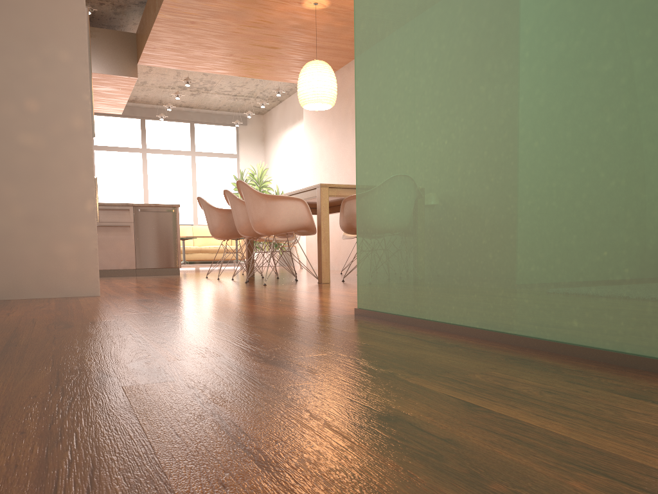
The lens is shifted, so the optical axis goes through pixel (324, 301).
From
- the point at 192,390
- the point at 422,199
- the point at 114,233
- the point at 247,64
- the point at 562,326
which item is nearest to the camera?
the point at 192,390

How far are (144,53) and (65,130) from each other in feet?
14.0

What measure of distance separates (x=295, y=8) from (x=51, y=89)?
3324 millimetres

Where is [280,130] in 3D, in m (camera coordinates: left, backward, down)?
(0.93, -11.97, -3.62)

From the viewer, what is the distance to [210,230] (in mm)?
5989

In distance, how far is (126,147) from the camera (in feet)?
38.3

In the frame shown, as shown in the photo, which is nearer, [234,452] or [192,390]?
[234,452]

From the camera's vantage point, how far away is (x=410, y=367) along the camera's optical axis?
47.9 inches

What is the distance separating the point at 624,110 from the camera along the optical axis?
1171 mm

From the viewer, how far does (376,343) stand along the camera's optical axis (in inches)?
60.7

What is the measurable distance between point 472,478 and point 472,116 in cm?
123

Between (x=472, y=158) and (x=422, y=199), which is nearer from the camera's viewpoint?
(x=472, y=158)

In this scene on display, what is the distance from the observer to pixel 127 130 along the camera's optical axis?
11.7 meters

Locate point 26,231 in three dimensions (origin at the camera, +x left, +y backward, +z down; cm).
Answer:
(180, -342, -42)

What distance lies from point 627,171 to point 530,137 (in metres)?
0.29

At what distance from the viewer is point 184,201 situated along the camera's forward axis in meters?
12.3

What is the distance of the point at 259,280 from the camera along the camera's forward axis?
5.50 m

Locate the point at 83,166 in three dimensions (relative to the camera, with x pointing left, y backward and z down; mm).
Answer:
(1504, -3531, -845)

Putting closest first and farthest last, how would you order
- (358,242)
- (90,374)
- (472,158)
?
(90,374) < (472,158) < (358,242)

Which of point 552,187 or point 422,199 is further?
point 422,199

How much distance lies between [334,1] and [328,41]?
3.57ft

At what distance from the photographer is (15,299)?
11.2ft

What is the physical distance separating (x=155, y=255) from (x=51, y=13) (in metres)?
3.93
